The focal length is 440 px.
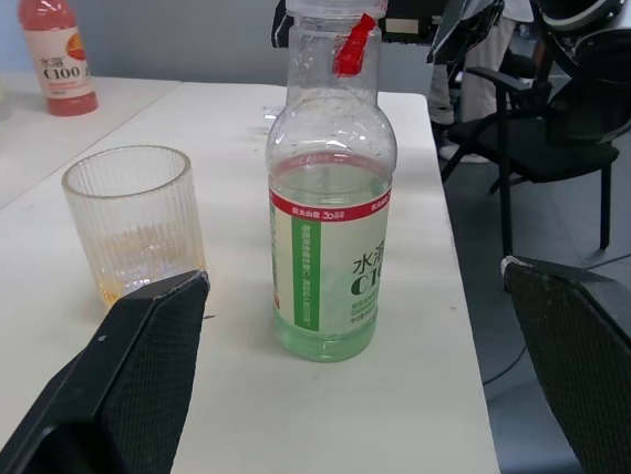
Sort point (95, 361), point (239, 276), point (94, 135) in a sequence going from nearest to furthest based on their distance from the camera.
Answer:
point (95, 361) < point (239, 276) < point (94, 135)

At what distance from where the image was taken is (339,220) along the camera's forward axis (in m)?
0.20

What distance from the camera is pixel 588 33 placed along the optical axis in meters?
0.32

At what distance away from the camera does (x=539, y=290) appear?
8.5 centimetres

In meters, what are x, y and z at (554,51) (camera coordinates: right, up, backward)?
(0.199, 0.154, -0.358)

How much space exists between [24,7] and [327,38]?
0.53 m

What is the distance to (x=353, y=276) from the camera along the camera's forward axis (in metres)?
0.21

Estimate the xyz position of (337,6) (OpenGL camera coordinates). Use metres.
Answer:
(0.008, 0.086, -0.161)

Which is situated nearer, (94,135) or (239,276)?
(239,276)

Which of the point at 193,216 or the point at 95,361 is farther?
the point at 193,216

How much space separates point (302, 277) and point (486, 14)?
146mm

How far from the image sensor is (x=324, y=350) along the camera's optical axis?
23.8cm

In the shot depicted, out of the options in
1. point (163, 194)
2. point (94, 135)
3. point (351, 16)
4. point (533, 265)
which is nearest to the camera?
point (533, 265)

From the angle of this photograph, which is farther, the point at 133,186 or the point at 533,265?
the point at 133,186

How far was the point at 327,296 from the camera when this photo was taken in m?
0.22

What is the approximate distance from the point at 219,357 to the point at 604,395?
0.700 ft

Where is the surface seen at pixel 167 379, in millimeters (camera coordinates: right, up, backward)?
(-25, -24, -75)

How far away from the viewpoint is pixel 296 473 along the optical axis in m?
0.19

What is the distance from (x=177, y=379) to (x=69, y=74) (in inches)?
23.64

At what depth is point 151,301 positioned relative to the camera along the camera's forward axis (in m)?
0.07

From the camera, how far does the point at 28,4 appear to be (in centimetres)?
51.4

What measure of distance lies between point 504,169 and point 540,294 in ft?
4.71

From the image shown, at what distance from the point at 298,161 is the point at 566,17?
276 mm
